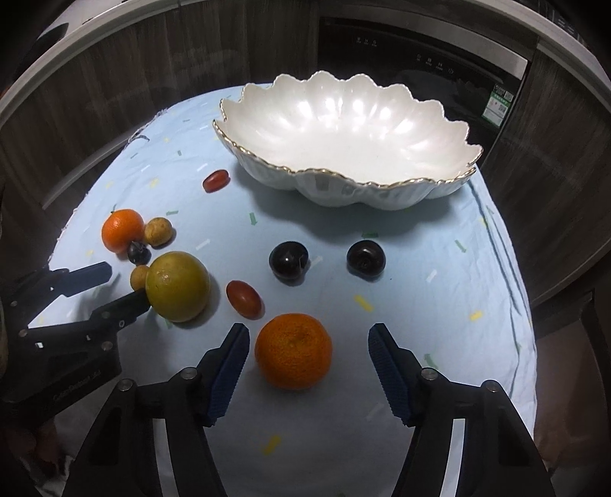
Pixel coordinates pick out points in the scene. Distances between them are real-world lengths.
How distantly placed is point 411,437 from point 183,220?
255mm

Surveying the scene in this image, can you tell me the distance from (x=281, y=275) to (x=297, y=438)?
0.107 metres

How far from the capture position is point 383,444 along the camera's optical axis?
0.346 ft

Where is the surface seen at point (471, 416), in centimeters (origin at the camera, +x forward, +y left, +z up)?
(4.5, -4.8, -4.5)

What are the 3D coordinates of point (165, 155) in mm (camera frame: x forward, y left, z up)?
(254, 199, 151)

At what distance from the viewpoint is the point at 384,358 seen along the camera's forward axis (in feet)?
0.252

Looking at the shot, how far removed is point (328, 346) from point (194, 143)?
1.010ft

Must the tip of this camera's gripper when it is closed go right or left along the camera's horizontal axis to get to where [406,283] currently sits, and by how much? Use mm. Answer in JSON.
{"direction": "right", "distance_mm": 74}

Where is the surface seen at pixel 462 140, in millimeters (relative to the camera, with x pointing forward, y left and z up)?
(192, -172, 138)

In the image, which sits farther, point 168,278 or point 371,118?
point 371,118

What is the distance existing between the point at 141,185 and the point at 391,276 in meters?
0.296

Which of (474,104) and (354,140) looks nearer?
(354,140)

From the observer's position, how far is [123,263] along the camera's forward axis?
6.67 inches

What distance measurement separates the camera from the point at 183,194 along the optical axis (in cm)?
21.6

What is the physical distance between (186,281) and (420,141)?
0.297 meters

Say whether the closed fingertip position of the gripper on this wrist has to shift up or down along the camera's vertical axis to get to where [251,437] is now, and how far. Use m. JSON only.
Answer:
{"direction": "down", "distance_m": 0.068}

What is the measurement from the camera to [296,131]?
271mm

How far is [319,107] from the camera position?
28.6cm

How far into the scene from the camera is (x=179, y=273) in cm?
12.6

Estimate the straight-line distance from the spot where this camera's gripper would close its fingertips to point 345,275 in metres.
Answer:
0.057

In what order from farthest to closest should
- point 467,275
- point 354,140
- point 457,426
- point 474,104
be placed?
point 474,104 > point 354,140 > point 467,275 > point 457,426

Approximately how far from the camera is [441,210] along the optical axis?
0.205m

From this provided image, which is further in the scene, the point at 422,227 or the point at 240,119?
the point at 240,119

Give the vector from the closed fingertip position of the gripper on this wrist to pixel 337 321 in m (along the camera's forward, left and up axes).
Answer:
(0.023, -0.018, -0.002)

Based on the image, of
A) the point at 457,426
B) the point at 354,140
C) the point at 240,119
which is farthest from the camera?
the point at 354,140

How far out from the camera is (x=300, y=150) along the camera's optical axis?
0.247 meters

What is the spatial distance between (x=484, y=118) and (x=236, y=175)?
1.525 feet
